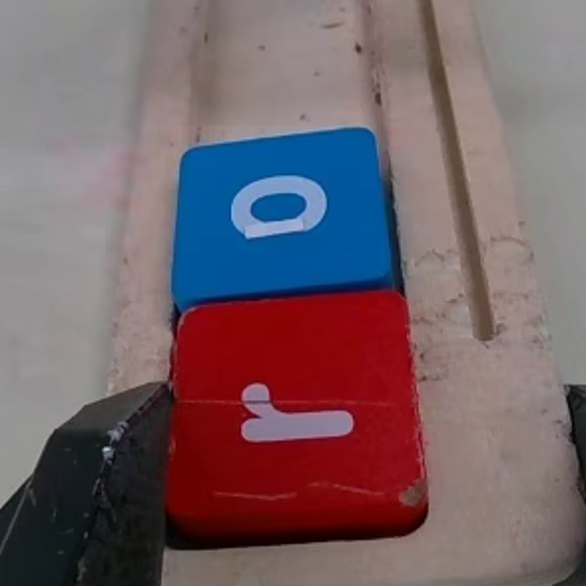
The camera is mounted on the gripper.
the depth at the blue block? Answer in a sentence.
Seen from the camera, the blue block lies at a depth of 112 mm.
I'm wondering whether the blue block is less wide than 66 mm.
yes
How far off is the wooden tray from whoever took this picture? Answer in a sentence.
The wooden tray has a depth from the camera of 153 mm.
